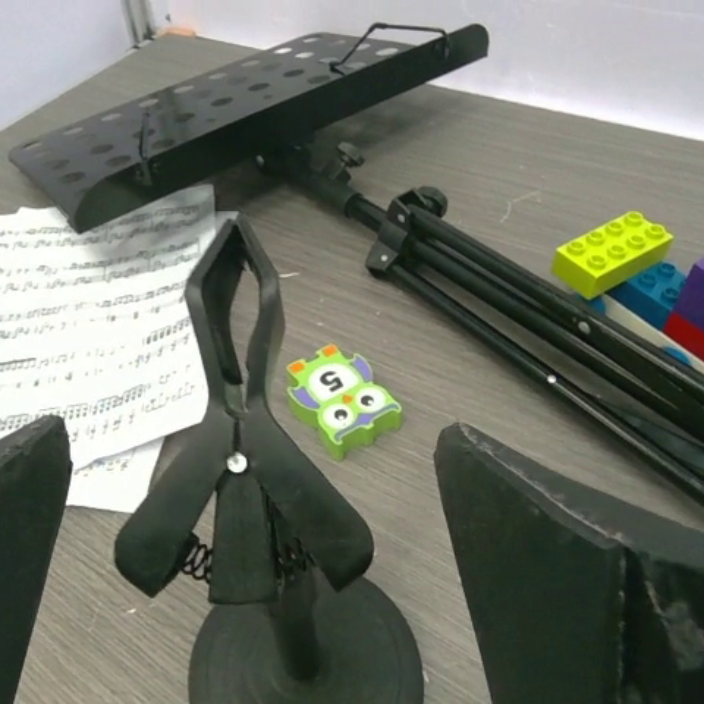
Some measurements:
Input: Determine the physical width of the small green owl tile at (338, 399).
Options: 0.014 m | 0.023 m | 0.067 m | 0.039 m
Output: 0.067 m
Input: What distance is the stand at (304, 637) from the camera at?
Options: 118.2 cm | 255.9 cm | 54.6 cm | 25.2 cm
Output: 25.2 cm
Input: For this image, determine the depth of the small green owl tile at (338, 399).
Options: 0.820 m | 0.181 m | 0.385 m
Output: 0.385 m
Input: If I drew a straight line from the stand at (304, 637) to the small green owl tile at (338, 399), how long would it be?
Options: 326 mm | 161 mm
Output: 161 mm
